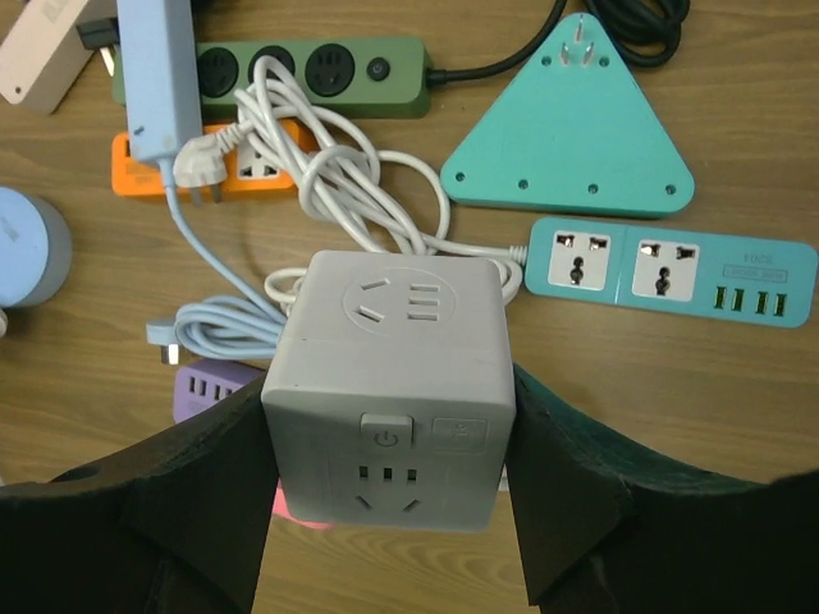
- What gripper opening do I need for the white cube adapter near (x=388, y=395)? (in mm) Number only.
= 55
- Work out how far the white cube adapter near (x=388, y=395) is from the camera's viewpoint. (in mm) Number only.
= 111
